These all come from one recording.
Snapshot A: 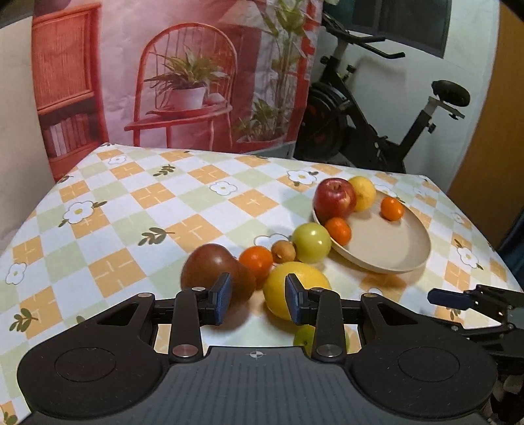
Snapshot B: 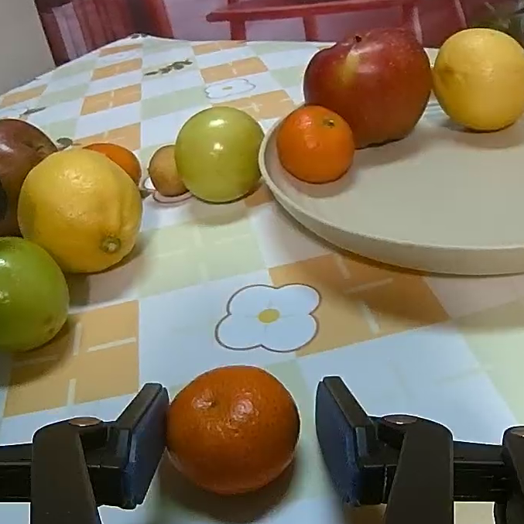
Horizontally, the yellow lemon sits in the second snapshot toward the left.
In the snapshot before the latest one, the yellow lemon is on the right.
